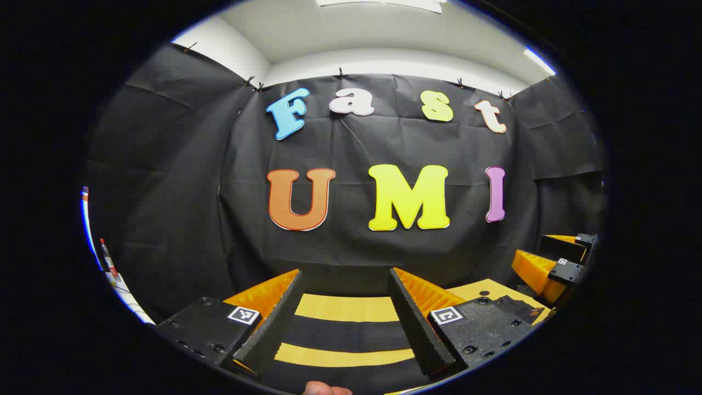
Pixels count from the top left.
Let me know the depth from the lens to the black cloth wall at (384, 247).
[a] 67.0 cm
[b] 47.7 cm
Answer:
a
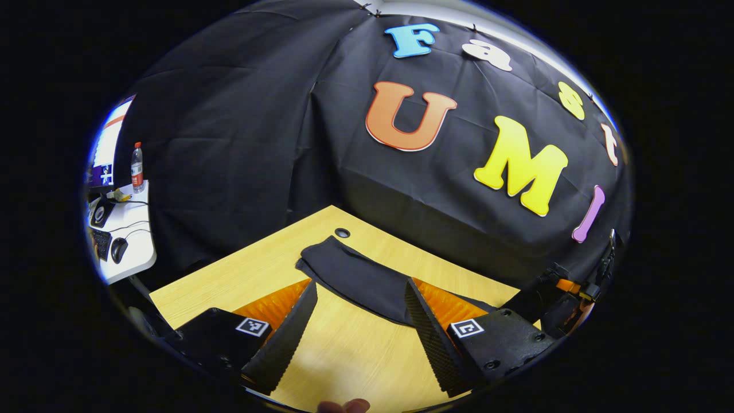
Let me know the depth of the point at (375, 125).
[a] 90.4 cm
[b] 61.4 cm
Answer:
b
